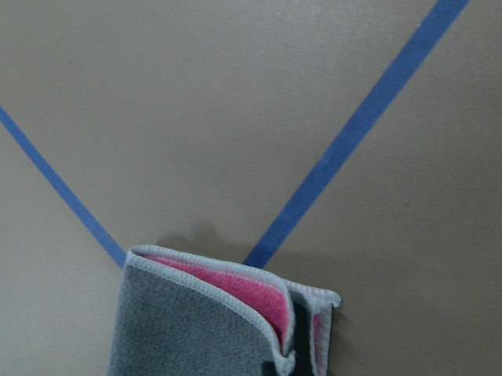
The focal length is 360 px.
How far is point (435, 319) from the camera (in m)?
0.144
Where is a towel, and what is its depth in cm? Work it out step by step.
Pixel: (198, 315)
Edges: (117, 308), (328, 342)
Size in the image = sqrt((328 - 117)^2 + (342 - 308)^2) = 214 px
True size ≈ 10.9 cm
Distance from the camera = focal length * true size / size in the image = 360 * 10.9 / 214 = 18.3 cm
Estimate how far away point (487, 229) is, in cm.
13.5
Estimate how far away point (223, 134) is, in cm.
18.9
